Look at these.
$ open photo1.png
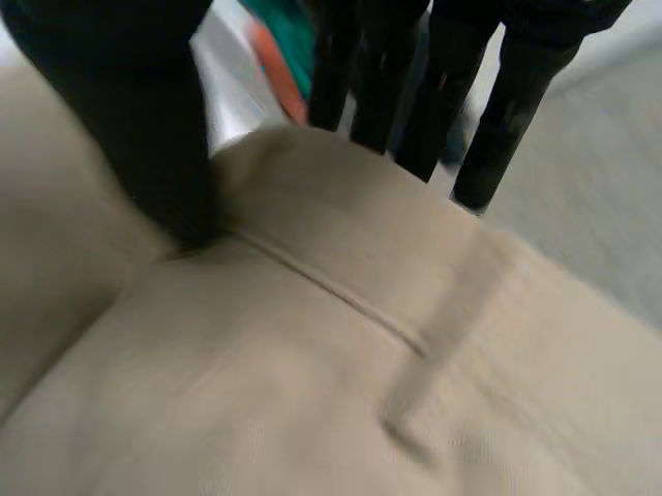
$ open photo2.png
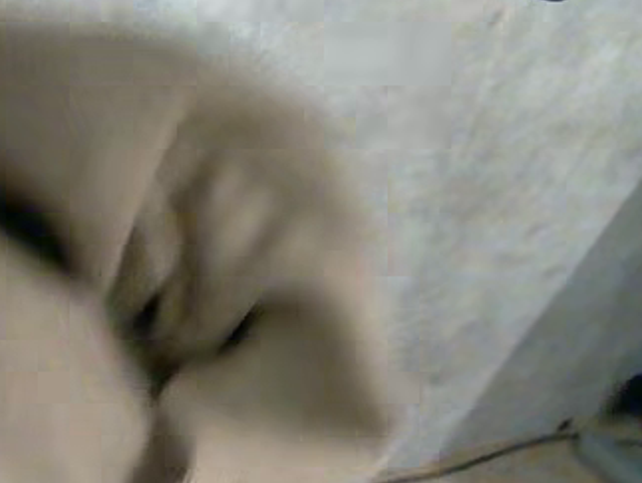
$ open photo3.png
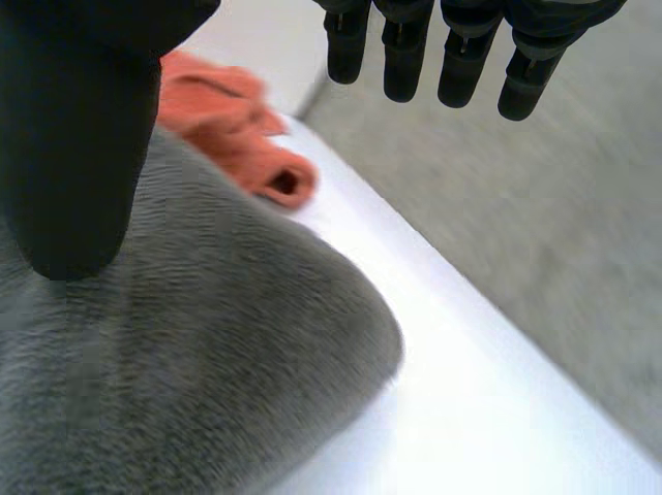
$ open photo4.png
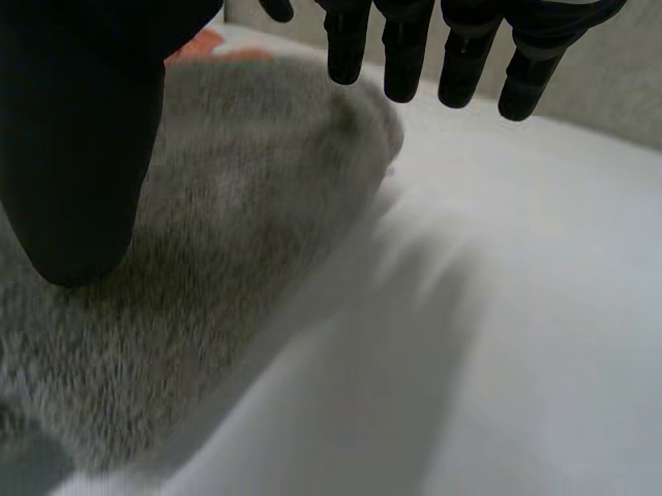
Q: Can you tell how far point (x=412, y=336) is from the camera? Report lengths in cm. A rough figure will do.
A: Roughly 19cm from the viewpoint.
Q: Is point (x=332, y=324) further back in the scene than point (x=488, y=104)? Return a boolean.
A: false
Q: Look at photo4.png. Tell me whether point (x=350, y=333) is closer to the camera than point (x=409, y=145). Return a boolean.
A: true
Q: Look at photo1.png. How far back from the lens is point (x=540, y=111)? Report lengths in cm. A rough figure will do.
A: It's about 82cm away.
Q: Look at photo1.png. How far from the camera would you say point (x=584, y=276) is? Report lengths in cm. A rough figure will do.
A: It's 62cm away.
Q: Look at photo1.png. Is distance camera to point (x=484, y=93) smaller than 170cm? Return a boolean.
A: true
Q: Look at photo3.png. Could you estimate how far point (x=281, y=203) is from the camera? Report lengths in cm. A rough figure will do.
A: Somewhere near 43cm.
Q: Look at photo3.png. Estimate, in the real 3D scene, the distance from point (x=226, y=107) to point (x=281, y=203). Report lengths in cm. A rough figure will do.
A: The distance is about 11cm.
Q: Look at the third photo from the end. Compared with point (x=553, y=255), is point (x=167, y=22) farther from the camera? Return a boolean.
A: false
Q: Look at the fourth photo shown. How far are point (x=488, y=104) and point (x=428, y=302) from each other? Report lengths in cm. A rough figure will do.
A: I'd say 47cm.
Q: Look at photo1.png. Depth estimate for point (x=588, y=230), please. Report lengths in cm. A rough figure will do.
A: About 65cm.
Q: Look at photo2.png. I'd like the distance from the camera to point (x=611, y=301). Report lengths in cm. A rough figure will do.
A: Approximately 128cm.
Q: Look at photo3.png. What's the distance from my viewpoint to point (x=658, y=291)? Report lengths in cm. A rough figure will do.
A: That's 51cm.
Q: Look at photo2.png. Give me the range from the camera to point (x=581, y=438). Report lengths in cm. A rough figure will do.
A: 151cm or so.
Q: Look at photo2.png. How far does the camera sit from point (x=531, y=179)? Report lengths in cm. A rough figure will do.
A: Approximately 100cm.
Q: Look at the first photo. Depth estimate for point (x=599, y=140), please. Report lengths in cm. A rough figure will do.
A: It's about 72cm away.
